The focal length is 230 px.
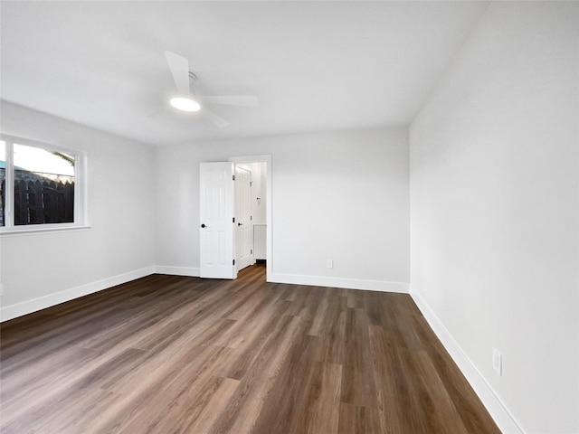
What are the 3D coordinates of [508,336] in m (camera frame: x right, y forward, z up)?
(1.19, 1.27, -0.65)

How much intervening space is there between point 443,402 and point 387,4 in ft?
8.31

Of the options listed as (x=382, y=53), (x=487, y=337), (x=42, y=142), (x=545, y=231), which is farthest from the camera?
(x=42, y=142)

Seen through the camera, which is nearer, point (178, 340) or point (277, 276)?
point (178, 340)

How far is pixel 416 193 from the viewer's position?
3123 millimetres

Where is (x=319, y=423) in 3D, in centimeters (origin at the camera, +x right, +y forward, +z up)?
(18, 136, -121)

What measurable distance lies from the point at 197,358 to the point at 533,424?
212cm

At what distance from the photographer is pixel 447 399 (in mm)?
1532

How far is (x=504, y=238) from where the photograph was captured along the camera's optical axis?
4.30ft

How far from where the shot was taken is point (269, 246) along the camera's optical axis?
13.4 feet

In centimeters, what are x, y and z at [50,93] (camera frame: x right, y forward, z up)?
(-257, 250, 133)

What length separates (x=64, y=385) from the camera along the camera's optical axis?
5.48ft

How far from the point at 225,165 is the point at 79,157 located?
2.12 metres

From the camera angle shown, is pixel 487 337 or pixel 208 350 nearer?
pixel 487 337

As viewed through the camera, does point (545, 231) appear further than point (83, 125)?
No

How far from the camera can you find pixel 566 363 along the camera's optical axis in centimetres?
92

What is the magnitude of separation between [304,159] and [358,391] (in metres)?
3.17

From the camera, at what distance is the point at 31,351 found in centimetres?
208

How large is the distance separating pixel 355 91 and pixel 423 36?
2.78 feet

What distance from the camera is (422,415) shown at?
1.41 metres

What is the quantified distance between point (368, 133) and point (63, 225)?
4681 mm

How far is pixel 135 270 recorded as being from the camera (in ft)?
14.1

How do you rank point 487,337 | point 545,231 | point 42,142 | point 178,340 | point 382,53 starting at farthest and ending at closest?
point 42,142 > point 178,340 > point 382,53 > point 487,337 > point 545,231
